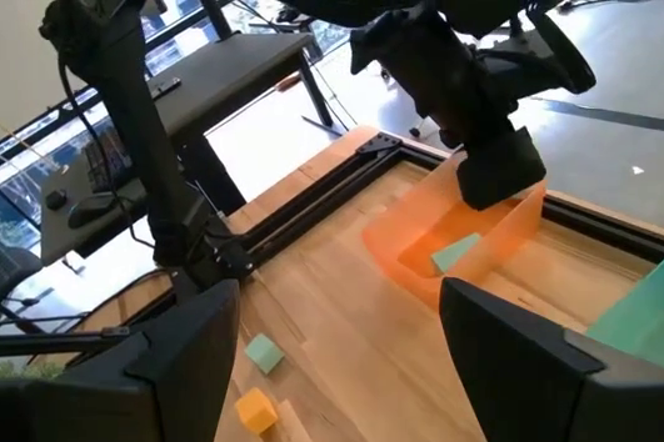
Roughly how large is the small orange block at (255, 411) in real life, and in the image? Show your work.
True span ≈ 4.1 cm
Opposite edges: (243, 395), (268, 427)
Span in pixels = sqrt((268 - 243)^2 + (427 - 395)^2) = 41 px
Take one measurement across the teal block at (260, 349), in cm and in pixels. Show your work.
True span ≈ 3.9 cm
Opposite edges: (252, 341), (275, 364)
Span in pixels = sqrt((275 - 252)^2 + (364 - 341)^2) = 33 px
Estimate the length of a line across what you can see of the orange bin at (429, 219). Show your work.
True span ≈ 14.1 cm
Opposite edges: (424, 179), (497, 266)
Span in pixels = sqrt((497 - 424)^2 + (266 - 179)^2) = 114 px
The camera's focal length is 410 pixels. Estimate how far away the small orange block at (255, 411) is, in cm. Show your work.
Distance = focal length * true span / span in pixels = 410 * 4.1 / 41 = 41.0 cm
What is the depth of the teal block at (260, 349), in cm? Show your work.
Distance = focal length * true span / span in pixels = 410 * 3.9 / 33 = 48.5 cm
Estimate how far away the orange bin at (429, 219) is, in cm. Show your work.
Distance = focal length * true span / span in pixels = 410 * 14.1 / 114 = 50.7 cm
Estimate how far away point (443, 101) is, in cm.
33.0
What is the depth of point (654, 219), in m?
1.443
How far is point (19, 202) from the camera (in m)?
2.909
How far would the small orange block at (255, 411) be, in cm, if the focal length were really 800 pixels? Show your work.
Distance = focal length * true span / span in pixels = 800 * 4.1 / 41 = 80.0 cm
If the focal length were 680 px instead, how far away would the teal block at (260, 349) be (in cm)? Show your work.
Distance = focal length * true span / span in pixels = 680 * 3.9 / 33 = 80.4 cm
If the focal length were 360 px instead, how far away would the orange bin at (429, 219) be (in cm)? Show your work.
Distance = focal length * true span / span in pixels = 360 * 14.1 / 114 = 44.5 cm
